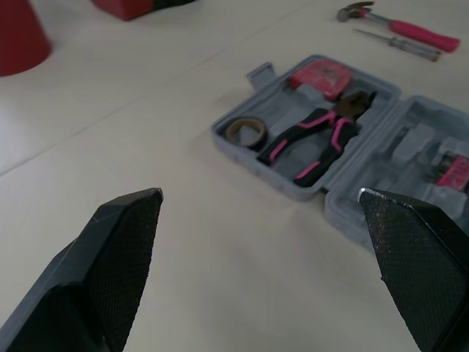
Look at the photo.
Which way across the photo must the screwdriver at (430, 54) be dragged so that it reaches the hammer at (359, 10)? Answer right or left. Answer: left
Toward the tape roll at (256, 124): does the hammer at (359, 10) go closer to the camera or farther from the camera? Answer: closer
is the hammer at (359, 10) left or right of the tape roll at (256, 124) in this picture? Answer: right
Is the tape roll at (256, 124) too wide to fit between the fingers when they open to 2 centimetres? Answer: yep
In the image, is the hammer at (359, 10) up or down from the tape roll at (256, 124)? Answer: up
vertically in the picture, does the tape roll at (256, 124) go down or up to reach the screwdriver at (430, 54)? Answer: up
